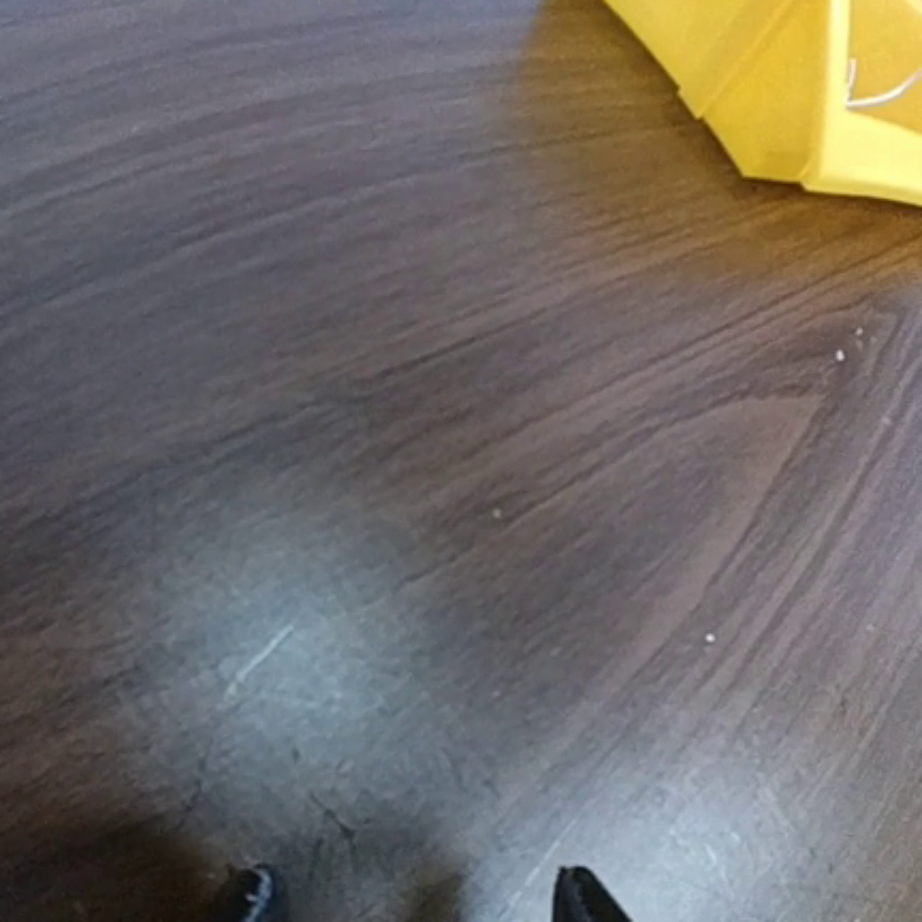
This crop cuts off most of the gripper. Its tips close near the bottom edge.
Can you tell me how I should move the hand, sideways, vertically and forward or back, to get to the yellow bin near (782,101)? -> Right by 4.6 inches, up by 5.4 inches, forward by 6.3 inches.
